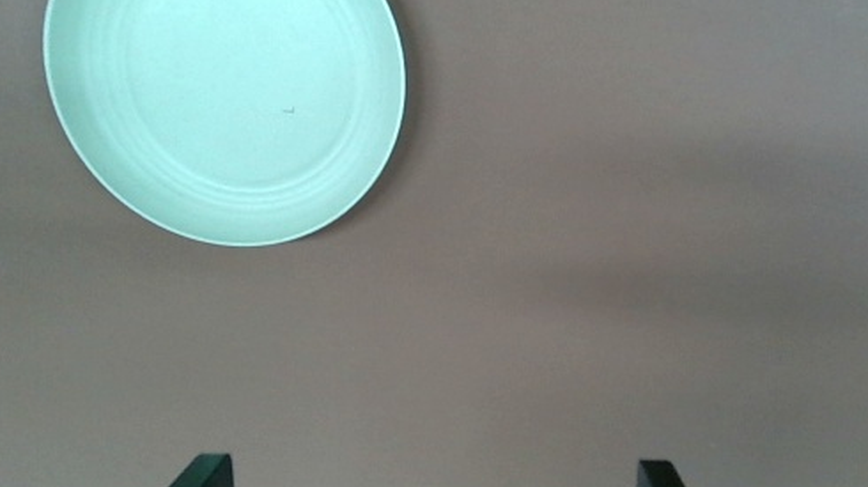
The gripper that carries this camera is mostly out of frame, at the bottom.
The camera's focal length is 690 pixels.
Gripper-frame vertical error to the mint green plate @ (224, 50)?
Up by 0.138 m
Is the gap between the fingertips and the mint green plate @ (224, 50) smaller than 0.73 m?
Yes
